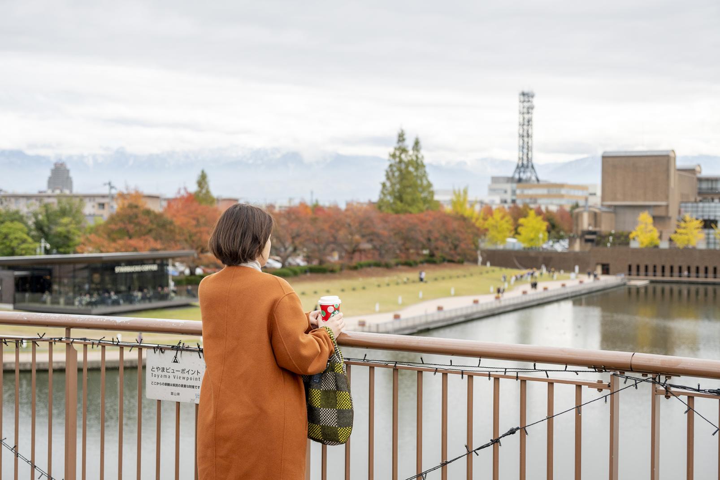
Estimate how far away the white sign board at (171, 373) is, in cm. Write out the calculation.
Edge pixels: (145, 376), (203, 376)
Physical size ≈ 27.6 cm
Size in pixels = 203 − 145 = 58 px
Focal length ≈ 730 px
Distance = focal length × physical size / size in pixels = 730 × 27.6 / 58 = 347.4 cm
